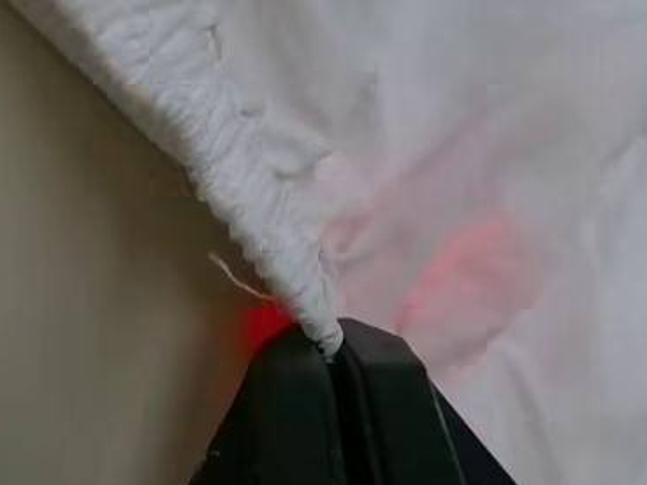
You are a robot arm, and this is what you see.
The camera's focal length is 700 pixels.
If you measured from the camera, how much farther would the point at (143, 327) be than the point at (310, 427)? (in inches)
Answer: 1.0
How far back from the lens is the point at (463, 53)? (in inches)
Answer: 4.8
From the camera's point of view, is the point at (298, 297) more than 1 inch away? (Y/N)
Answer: Y
